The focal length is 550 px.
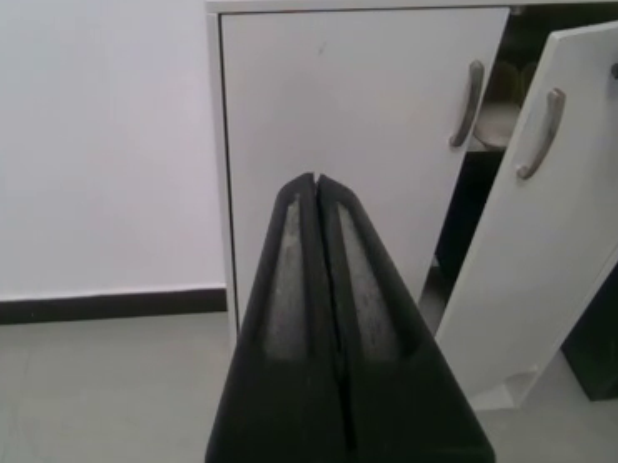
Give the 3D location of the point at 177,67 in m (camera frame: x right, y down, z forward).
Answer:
(-0.173, -0.216, 0.706)

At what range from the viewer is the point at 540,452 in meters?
0.95

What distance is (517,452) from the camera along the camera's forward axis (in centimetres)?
94.7

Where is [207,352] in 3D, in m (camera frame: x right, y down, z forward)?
(-0.189, 0.223, 1.012)

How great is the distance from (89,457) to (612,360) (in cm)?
86.7

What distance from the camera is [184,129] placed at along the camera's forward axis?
77.4cm

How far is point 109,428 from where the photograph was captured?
0.91 meters

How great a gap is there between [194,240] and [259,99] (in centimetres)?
53.1

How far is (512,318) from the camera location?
74.3 centimetres

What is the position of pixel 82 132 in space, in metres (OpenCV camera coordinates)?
(-0.322, -0.141, 0.755)

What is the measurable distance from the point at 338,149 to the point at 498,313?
0.36 meters

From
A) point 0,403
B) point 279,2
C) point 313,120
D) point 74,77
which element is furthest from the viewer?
point 0,403

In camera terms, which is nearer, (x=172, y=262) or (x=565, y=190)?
(x=565, y=190)

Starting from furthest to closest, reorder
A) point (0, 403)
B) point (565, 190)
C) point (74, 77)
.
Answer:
point (0, 403) > point (74, 77) > point (565, 190)

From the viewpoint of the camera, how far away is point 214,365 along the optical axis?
3.265 ft

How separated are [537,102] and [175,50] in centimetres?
44.2

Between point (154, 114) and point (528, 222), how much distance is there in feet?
1.63

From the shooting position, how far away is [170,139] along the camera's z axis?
2.566ft

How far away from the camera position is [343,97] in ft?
1.53

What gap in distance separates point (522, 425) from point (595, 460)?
0.398 ft

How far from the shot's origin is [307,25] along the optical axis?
1.354 feet

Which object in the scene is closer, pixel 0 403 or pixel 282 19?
pixel 282 19

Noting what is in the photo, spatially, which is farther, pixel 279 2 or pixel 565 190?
pixel 565 190
